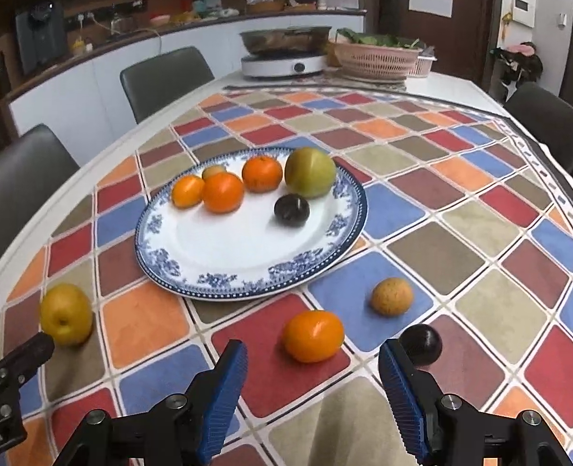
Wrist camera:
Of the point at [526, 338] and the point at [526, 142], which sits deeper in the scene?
The point at [526, 142].
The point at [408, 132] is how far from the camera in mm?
407 mm.
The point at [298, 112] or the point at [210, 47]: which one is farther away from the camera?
The point at [210, 47].
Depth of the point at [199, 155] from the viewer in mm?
388 mm.
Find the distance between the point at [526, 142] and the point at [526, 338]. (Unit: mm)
476 mm.
